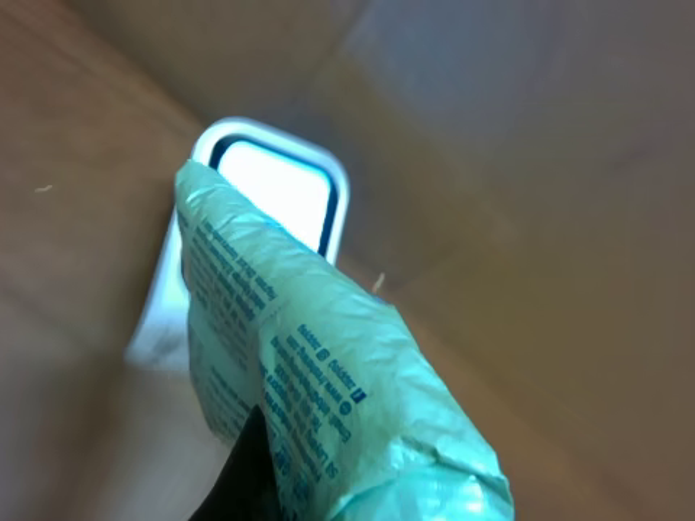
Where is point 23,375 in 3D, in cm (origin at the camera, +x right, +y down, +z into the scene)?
(-15.6, 5.6, 21.8)

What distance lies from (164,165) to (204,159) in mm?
92

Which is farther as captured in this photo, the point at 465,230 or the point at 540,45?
the point at 465,230

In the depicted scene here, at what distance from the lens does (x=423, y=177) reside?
0.985 feet

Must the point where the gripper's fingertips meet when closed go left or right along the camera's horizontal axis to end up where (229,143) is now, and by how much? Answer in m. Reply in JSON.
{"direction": "left", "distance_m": 0.056}

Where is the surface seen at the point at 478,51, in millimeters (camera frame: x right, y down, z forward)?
(65, -104, 235)

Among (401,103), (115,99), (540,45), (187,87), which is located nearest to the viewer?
(540,45)

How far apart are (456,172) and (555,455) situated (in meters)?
0.26

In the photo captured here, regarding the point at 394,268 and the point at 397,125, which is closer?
the point at 397,125

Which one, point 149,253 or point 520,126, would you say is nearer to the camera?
point 520,126

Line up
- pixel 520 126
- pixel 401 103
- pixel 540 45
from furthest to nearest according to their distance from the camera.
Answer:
1. pixel 401 103
2. pixel 520 126
3. pixel 540 45

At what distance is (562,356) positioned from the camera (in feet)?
1.15

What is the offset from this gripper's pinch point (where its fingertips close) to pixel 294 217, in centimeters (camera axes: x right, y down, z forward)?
(-2.4, -5.7, 15.3)

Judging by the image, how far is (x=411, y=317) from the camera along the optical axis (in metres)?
0.37

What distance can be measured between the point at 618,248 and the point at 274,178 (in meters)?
0.20

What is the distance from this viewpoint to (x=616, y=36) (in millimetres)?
205

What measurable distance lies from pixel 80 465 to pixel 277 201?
0.16 metres

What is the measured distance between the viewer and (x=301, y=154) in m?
0.26

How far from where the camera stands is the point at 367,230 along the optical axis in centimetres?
35.1

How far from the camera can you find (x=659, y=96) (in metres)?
0.21

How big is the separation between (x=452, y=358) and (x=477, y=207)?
0.13 metres

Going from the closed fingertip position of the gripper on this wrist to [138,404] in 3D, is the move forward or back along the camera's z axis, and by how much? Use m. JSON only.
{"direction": "forward", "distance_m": 0.146}

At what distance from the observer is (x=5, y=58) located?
269 millimetres

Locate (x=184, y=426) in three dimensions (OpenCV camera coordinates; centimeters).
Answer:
(-8.8, 8.9, 24.9)

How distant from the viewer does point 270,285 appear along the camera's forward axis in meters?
0.09

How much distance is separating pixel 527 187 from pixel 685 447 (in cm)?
25.5

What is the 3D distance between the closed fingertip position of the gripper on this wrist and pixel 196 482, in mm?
185
